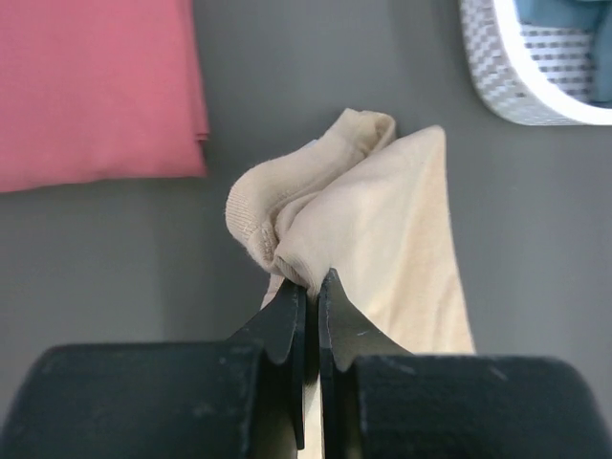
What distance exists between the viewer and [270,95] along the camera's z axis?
301 millimetres

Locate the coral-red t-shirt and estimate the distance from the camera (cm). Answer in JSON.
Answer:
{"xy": [96, 86], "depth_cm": 25.8}

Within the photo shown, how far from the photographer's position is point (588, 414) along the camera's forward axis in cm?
3.0

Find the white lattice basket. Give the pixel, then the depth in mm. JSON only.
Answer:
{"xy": [507, 86], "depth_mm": 261}

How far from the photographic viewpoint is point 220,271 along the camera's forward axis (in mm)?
295

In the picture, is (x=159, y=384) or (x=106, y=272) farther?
(x=106, y=272)

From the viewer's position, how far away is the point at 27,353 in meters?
0.280

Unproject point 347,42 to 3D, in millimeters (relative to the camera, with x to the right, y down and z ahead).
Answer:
(30, -156, 308)

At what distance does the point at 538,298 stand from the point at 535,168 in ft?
0.372

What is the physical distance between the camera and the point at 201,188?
0.294 meters

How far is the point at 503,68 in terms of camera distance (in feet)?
0.815

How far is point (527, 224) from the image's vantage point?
1.058 feet

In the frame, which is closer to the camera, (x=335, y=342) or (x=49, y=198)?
(x=335, y=342)

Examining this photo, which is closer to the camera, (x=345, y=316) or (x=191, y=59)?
(x=345, y=316)

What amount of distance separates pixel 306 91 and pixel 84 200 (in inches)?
7.63

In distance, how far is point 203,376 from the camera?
0.033m

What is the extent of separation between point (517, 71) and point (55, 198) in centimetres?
33.9

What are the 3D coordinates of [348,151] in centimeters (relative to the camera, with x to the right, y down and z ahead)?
(2.7, -5.6, 26.4)

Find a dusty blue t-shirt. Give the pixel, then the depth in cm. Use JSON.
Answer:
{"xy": [564, 19], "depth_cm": 30.1}

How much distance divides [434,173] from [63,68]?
277 millimetres
